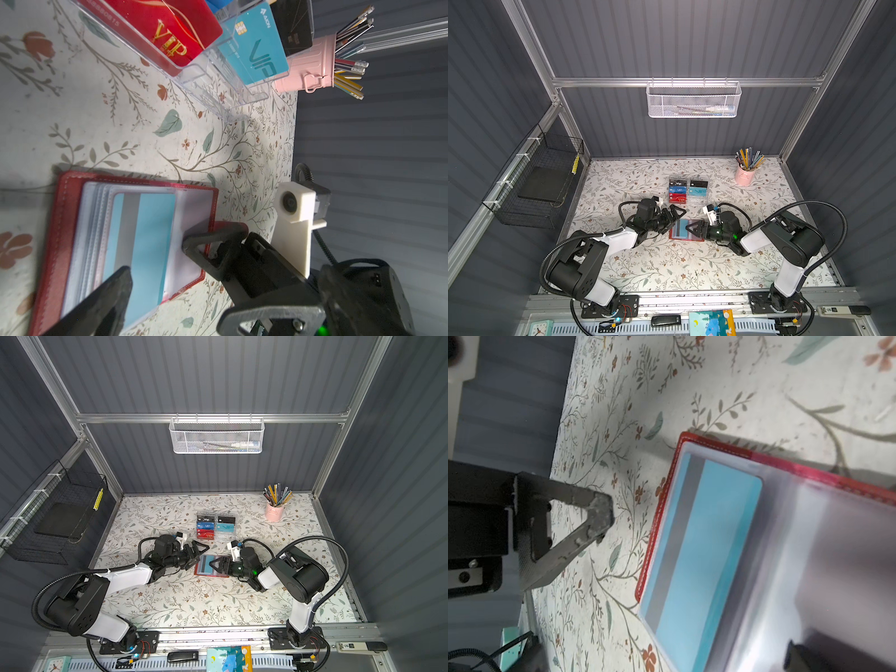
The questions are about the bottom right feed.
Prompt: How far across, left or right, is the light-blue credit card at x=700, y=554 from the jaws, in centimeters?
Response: 1.6 centimeters to the right

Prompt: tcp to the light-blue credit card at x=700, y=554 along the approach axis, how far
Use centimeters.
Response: About 4.4 centimeters

